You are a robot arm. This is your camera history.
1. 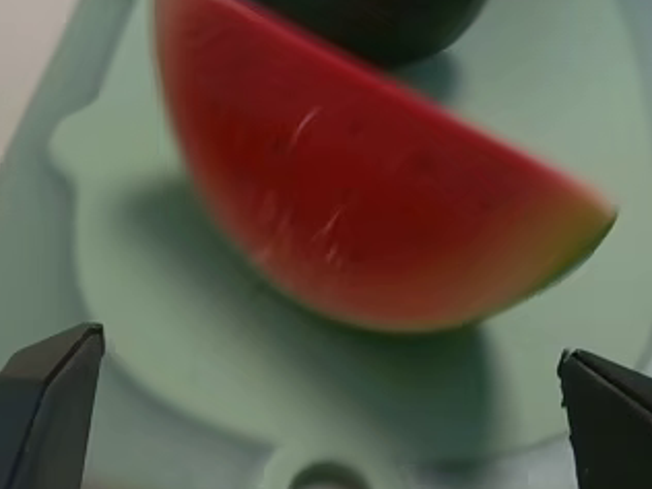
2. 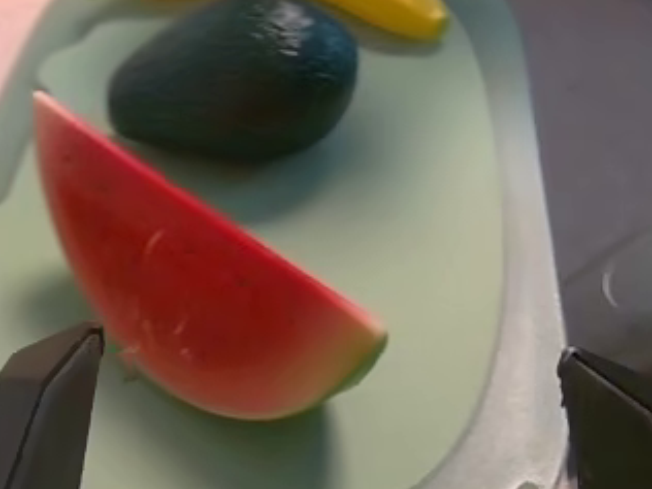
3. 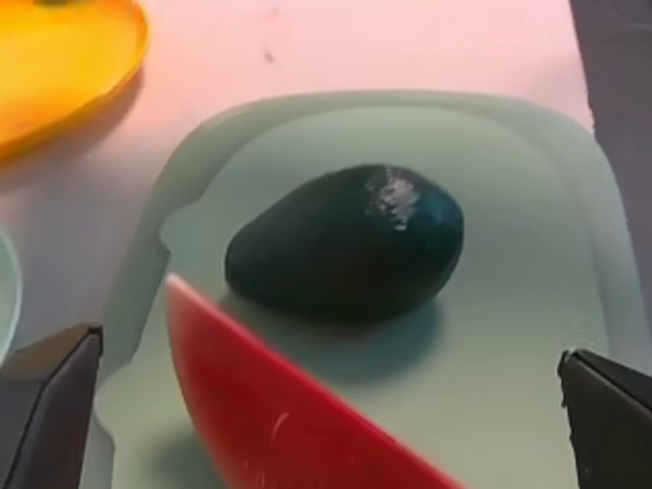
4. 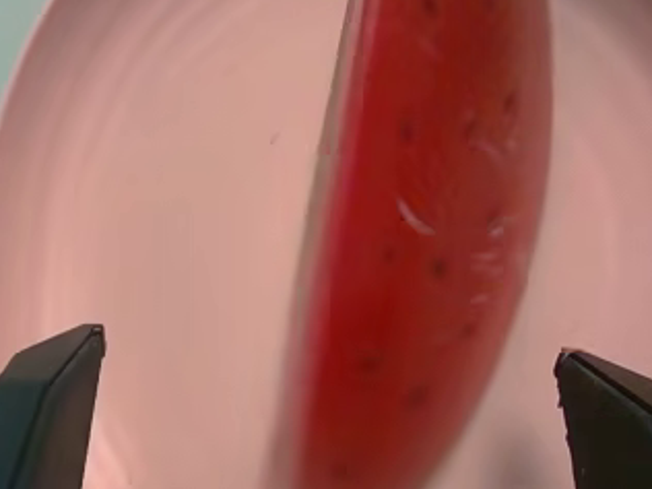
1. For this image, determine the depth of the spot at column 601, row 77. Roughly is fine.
About 16cm
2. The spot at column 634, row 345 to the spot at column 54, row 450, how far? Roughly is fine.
About 11cm
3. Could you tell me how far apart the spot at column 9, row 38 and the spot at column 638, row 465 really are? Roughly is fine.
About 19cm
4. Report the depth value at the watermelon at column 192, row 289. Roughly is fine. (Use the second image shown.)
About 21cm
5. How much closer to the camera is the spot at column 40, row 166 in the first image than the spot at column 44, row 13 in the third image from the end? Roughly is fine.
13cm
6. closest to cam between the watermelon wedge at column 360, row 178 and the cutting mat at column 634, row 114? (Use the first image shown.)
The watermelon wedge
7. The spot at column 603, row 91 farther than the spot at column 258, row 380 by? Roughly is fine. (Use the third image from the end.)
About 155cm
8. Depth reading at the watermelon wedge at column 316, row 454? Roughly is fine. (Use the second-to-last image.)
About 22cm
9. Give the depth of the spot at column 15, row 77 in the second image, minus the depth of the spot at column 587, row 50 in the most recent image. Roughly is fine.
19cm
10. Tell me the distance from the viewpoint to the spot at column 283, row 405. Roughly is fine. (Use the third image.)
About 23cm
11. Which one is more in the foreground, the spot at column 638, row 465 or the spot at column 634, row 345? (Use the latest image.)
The spot at column 638, row 465
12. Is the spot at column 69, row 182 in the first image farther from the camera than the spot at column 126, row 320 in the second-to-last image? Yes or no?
No
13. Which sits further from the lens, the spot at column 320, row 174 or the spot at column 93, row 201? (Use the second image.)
The spot at column 320, row 174
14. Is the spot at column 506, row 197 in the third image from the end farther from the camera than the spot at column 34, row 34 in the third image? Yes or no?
No
